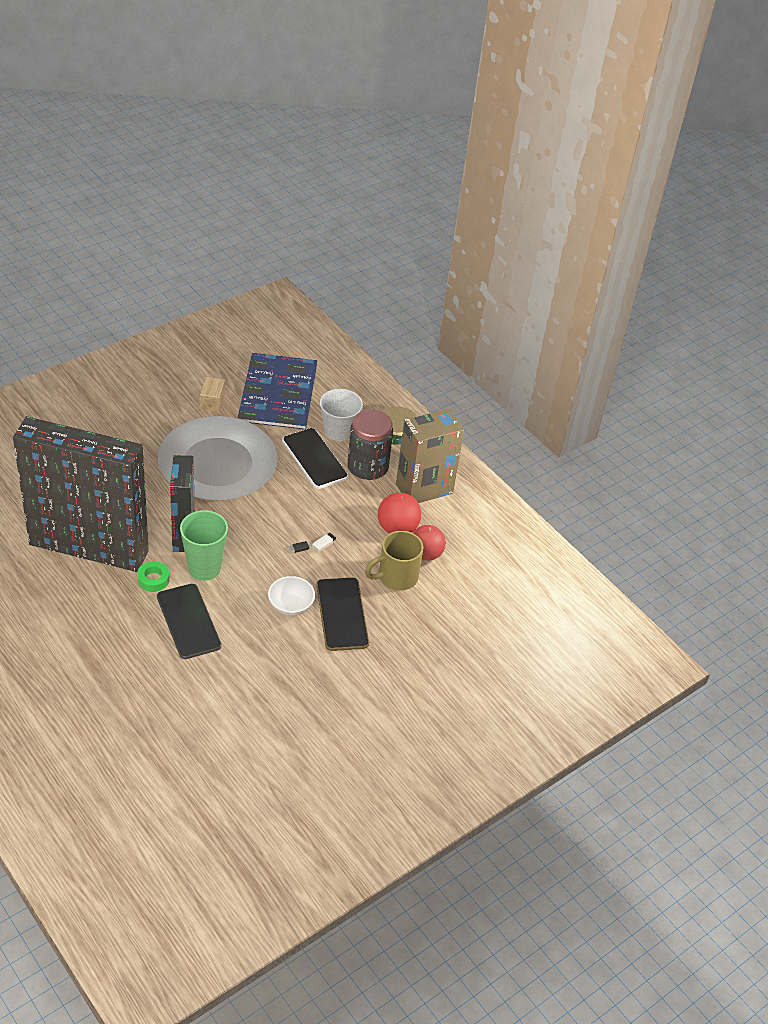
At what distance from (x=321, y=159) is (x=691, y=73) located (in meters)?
1.898

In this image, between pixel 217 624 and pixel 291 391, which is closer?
pixel 217 624

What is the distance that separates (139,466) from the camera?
7.853ft

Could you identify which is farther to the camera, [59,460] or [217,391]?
[217,391]

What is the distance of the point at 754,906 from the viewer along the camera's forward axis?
9.725 feet

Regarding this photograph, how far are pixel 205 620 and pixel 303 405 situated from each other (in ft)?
1.936

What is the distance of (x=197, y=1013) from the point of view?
6.603 ft

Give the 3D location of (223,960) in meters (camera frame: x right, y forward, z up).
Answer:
(-0.236, 2.058, -0.659)

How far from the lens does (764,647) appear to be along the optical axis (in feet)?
11.317

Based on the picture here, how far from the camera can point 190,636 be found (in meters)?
2.446

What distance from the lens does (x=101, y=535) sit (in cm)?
249.5

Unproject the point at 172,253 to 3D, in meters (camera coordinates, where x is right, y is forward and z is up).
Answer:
(-0.653, 4.321, 0.798)

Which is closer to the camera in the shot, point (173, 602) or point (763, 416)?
point (173, 602)

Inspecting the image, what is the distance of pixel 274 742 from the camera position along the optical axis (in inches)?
91.43

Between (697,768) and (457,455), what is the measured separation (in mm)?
1040

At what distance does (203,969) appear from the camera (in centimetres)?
204.6

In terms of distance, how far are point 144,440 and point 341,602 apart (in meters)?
0.561
